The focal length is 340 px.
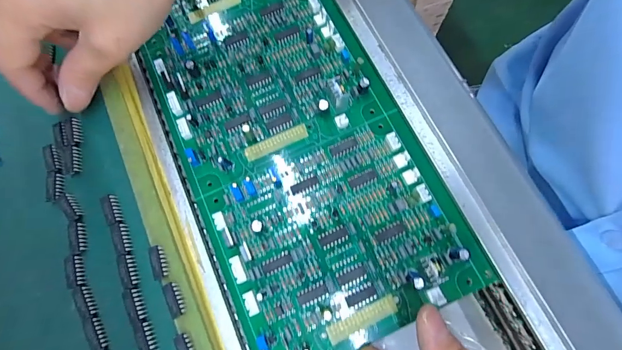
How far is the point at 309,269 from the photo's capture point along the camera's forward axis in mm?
206

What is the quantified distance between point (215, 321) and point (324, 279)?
0.217 ft

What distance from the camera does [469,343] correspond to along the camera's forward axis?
0.265m

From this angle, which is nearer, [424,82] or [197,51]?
[424,82]

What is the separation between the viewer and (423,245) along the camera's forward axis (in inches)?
8.12

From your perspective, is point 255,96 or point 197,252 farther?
point 255,96

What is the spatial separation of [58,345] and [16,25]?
0.173m

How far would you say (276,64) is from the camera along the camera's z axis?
24.5 cm

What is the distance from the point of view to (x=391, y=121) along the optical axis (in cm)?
23.0

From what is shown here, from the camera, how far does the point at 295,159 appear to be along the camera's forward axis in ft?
0.740

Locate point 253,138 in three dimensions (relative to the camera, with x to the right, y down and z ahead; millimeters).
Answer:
(-40, -25, 232)

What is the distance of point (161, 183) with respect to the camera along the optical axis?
215 mm

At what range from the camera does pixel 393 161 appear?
0.221 metres

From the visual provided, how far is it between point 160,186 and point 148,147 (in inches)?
1.10

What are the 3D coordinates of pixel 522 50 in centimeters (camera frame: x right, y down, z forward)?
(21.2, -12.5, 33.9)

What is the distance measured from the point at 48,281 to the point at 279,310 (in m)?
0.139

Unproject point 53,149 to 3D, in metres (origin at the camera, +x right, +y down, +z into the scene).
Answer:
(-0.169, -0.017, 0.222)

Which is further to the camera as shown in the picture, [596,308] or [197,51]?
[197,51]

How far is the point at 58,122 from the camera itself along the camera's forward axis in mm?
226

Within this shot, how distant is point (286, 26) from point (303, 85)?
52 millimetres

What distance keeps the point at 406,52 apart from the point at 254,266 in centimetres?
17.5
